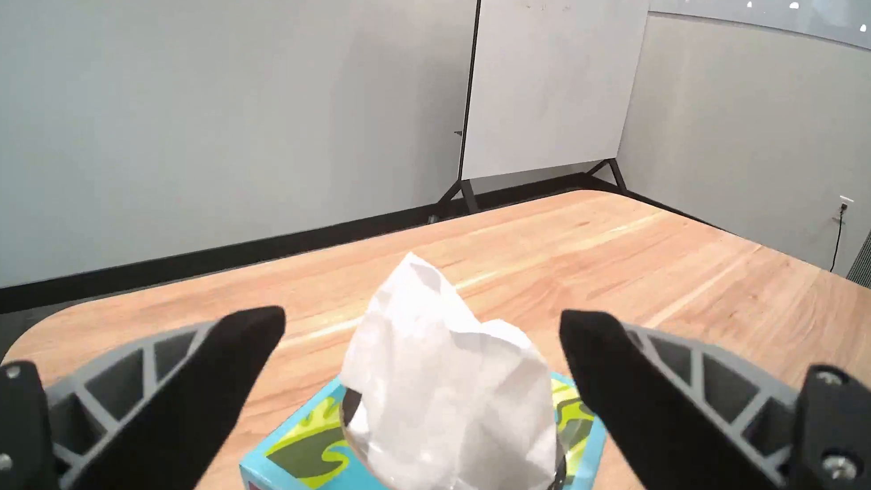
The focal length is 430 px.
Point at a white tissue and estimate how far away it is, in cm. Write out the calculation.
Location: (452, 420)
Edges: (354, 334), (553, 479)
Apparent size = √((553 − 354)² + (479 − 334)²) = 246 px
Actual size ≈ 8.3 cm
Distance = focal length × actual size ÷ apparent size = 430 × 8.3 ÷ 246 = 14.5 cm
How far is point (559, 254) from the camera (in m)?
0.58
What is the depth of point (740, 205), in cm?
219.3
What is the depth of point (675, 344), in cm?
7.9
